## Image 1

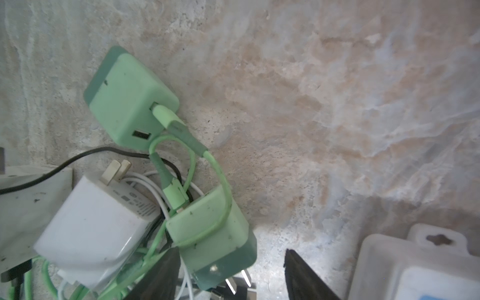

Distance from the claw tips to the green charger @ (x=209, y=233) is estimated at 0.6 in.
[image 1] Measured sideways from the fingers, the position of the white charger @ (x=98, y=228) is 3.2 in left.
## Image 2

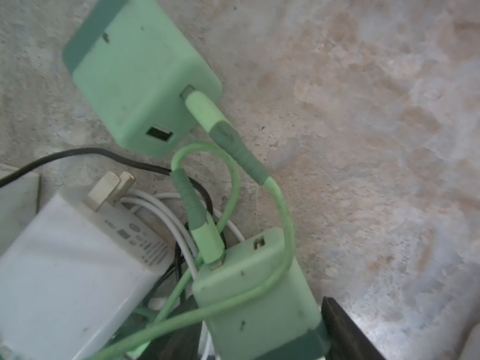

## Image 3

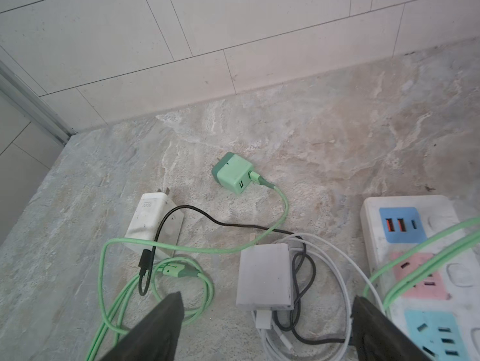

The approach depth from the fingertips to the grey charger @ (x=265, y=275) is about 3.1 in.
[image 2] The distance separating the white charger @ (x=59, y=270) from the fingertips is 3.1 in.
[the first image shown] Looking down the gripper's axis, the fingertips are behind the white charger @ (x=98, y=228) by 0.6 in.
